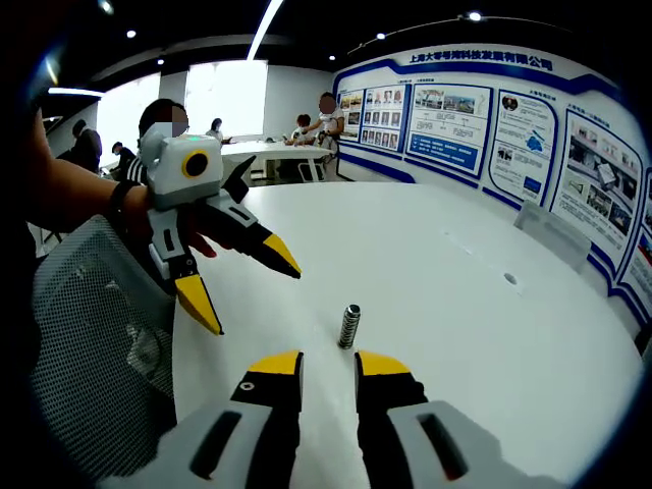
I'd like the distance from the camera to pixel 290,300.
27.0 centimeters
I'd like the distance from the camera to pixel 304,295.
27.9 centimeters
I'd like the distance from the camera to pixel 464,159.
189.2 centimeters
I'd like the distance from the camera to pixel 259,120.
368.8 centimeters
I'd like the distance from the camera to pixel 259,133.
384.2 centimeters
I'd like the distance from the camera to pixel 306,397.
16.1 centimeters
